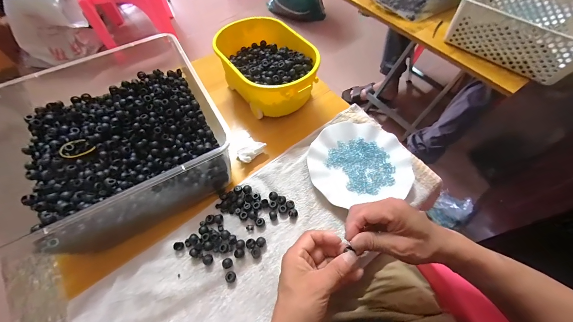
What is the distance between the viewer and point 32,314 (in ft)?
2.462

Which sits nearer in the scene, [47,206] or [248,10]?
[47,206]

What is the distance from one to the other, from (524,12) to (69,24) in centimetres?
187.6

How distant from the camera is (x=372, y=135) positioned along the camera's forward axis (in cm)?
47.2

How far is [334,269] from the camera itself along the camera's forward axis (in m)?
0.279

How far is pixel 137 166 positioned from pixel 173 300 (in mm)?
226

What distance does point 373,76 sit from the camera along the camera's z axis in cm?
165.8

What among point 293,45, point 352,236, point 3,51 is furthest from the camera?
point 3,51

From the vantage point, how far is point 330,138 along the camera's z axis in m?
0.475

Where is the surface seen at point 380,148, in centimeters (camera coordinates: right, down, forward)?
(18.0, -2.3, 46.1)

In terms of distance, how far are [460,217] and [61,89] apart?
1522 mm

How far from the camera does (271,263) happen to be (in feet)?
1.213

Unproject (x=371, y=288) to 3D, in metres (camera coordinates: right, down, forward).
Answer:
(0.138, 0.208, 0.391)

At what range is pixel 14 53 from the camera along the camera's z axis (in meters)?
1.421

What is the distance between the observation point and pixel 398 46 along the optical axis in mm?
1001

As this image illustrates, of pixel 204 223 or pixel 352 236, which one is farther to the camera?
pixel 204 223

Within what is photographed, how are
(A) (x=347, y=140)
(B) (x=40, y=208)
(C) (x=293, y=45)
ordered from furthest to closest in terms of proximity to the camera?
(C) (x=293, y=45) → (A) (x=347, y=140) → (B) (x=40, y=208)

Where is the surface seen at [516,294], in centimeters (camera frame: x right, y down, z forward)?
(27.0, 15.6, 28.2)

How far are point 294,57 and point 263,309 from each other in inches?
17.84

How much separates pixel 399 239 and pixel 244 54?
49.1cm

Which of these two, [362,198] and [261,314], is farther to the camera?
[362,198]

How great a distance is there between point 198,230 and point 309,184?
20.2 cm

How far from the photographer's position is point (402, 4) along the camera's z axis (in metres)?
0.694
